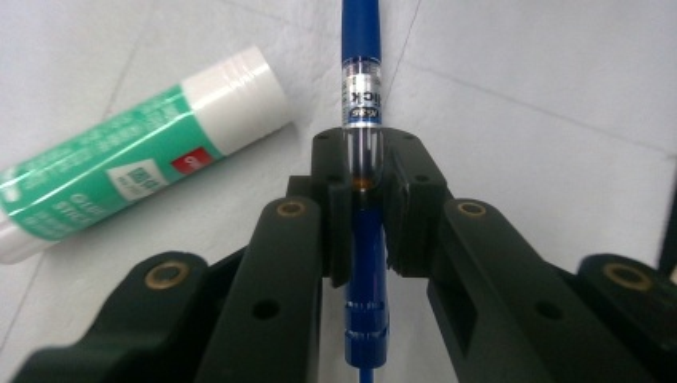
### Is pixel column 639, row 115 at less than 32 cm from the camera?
Yep

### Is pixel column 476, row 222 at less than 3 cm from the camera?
Nope

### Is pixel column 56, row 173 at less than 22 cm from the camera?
Yep

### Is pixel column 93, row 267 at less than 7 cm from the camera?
Nope

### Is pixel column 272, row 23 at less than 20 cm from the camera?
Yep

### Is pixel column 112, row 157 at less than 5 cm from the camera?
Nope

